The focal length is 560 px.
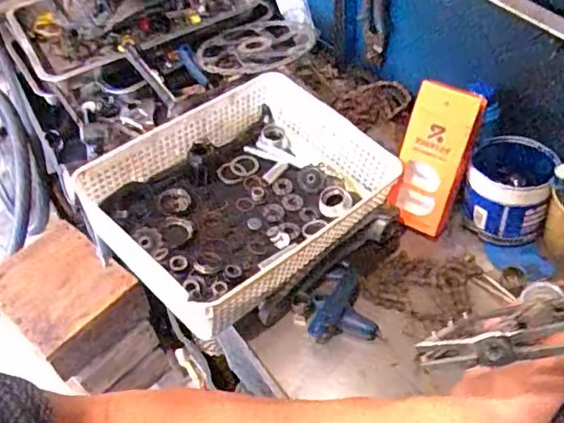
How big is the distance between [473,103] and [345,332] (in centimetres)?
30.1

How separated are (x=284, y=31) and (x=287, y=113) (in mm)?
235

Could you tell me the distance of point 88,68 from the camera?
0.92 meters

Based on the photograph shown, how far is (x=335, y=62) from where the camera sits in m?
0.95

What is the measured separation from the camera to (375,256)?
0.69 m

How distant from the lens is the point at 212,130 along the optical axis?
0.77 meters

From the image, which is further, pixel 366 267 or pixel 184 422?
pixel 366 267

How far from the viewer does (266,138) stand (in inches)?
31.10

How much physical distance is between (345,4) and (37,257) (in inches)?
36.08

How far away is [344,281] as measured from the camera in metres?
0.68

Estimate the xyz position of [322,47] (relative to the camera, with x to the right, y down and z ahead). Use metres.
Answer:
(0.070, -0.278, 0.958)

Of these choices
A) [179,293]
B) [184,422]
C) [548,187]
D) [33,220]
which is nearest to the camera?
[184,422]

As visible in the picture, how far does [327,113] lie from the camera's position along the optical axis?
0.79 m

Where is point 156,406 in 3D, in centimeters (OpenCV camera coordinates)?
(-8.1, 12.6, 36.2)

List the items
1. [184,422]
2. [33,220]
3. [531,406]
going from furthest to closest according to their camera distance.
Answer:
[33,220], [184,422], [531,406]

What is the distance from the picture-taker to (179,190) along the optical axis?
2.424 feet

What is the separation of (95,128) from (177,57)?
219 mm

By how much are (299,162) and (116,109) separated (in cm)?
35.4

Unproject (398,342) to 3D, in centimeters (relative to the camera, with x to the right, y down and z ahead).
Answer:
(13.1, 14.8, 63.2)

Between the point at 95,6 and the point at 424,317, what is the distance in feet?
2.49

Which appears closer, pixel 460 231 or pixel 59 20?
pixel 460 231

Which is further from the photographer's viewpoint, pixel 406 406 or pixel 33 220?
pixel 33 220

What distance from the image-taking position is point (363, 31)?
88.2 cm
